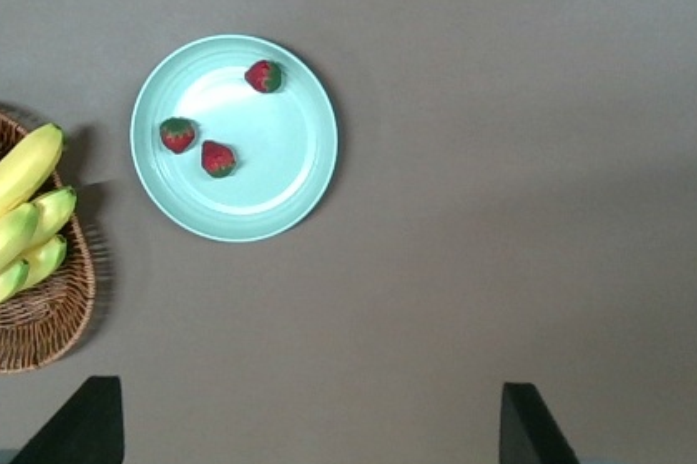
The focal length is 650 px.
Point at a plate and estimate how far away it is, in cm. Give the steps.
Pixel: (278, 132)
Opposite edges: (130, 138), (336, 138)
Size in pixels = 336 - 130 = 206 px
True size ≈ 19.8 cm
Depth = focal length · true size / size in pixels = 650 · 19.8 / 206 = 62.5 cm
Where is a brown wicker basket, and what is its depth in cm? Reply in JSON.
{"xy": [27, 331], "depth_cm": 66.7}
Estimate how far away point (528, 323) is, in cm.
66.4
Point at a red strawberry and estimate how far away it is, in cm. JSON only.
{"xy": [265, 74], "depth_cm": 59.2}
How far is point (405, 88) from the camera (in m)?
0.628
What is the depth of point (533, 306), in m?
0.661
